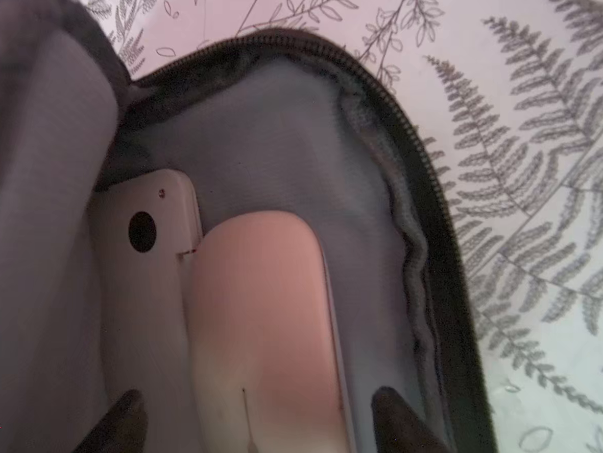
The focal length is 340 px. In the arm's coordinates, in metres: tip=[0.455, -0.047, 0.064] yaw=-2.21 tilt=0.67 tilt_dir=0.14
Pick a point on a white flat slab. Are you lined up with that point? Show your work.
White flat slab: at (144, 261)
Going straight down, the gripper lands at: (282, 393)
Error right in the picture ≈ -0.064 m
Error up in the picture ≈ 0.034 m
Picture right, in the arm's axes = (cos(yaw), sin(yaw)) = (cos(-2.21), sin(-2.21)) = (-0.597, -0.803)
Picture up, in the arm's axes = (-sin(yaw), cos(yaw)) = (0.803, -0.597)
Move = error right * picture right + error up * picture up = -0.064 * (-0.597, -0.803) + 0.034 * (0.803, -0.597) = (0.066, 0.031) m
Goal = tip + move = (0.455, -0.047) + (0.066, 0.031) = (0.521, -0.016) m
Distance to move = sqrt(0.066^2 + 0.031^2) = 0.073 m
Lined up (within 0.02 m)? 0.073 >= 0.02, so no
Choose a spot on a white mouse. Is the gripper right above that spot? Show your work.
White mouse: at (260, 314)
Going straight down, the gripper lands at: (282, 393)
Error right in the picture ≈ -0.008 m
Error up in the picture ≈ 0.023 m
Picture right, in the arm's axes = (cos(yaw), sin(yaw)) = (cos(-2.21), sin(-2.21)) = (-0.597, -0.803)
Picture up, in the arm's axes = (-sin(yaw), cos(yaw)) = (0.803, -0.597)
Move = error right * picture right + error up * picture up = -0.008 * (-0.597, -0.803) + 0.023 * (0.803, -0.597) = (0.023, -0.007) m
Goal = tip + move = (0.455, -0.047) + (0.023, -0.007) = (0.478, -0.054) m
Distance to move = sqrt(0.023^2 + (-0.007)^2) = 0.024 m
Lined up (within 0.02 m)? 0.024 >= 0.02, so no
